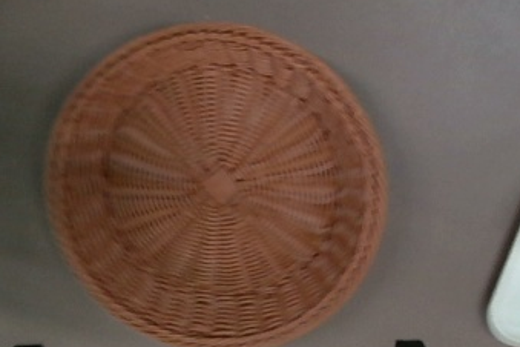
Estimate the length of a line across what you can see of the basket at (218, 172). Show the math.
Actual size ≈ 29.2 cm
Edge pixels: (46, 188), (385, 188)
Size in the image = 385 - 46 = 339 px
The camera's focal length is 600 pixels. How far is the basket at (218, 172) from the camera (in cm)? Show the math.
Distance from the camera = focal length · actual size / size in the image = 600 · 29.2 / 339 = 51.7 cm
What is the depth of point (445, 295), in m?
0.58
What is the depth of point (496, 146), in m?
0.55
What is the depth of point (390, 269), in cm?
57.7
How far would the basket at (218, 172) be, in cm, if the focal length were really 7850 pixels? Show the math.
Distance from the camera = focal length · actual size / size in the image = 7850 · 29.2 / 339 = 676.2 cm
